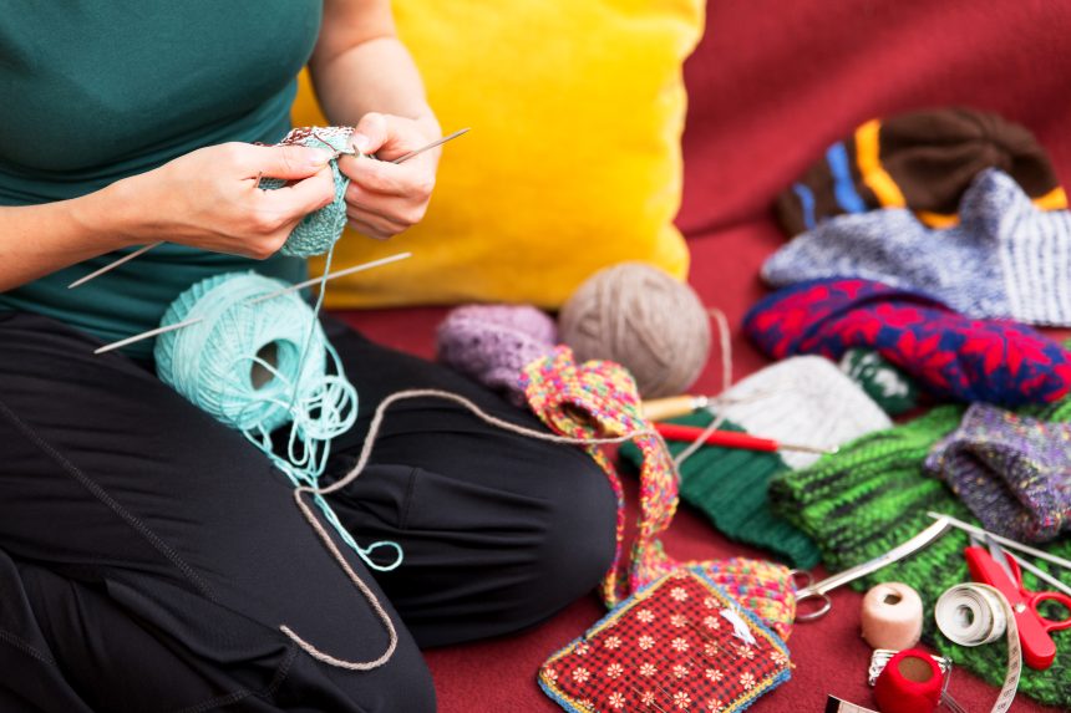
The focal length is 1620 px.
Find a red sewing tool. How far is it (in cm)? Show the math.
Pixel: (731, 439)
Opposite edges: (655, 429), (835, 452)
Size in pixels = √((835 - 655)² + (452 - 429)²) = 181 px
True size ≈ 12.4 cm
Depth = focal length · true size / size in pixels = 1620 · 12.4 / 181 = 111.0 cm
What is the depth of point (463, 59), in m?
1.15
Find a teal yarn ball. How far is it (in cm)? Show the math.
Pixel: (242, 350)
Opposite edges: (161, 322), (324, 378)
Size in pixels = √((324 - 161)² + (378 - 322)²) = 172 px
True size ≈ 10.1 cm
Depth = focal length · true size / size in pixels = 1620 · 10.1 / 172 = 95.1 cm
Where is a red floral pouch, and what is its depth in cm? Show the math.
Pixel: (669, 655)
Opposite edges: (539, 672), (781, 640)
Size in pixels = √((781 - 539)² + (672 - 640)²) = 244 px
True size ≈ 14.1 cm
Depth = focal length · true size / size in pixels = 1620 · 14.1 / 244 = 93.6 cm
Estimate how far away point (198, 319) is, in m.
0.93
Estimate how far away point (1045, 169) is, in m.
1.27
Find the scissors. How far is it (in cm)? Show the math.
Pixel: (861, 570)
Opposite edges: (796, 604), (950, 524)
Size in pixels = √((950 - 796)² + (604 - 524)²) = 174 px
True size ≈ 10.8 cm
Depth = focal length · true size / size in pixels = 1620 · 10.8 / 174 = 100.6 cm
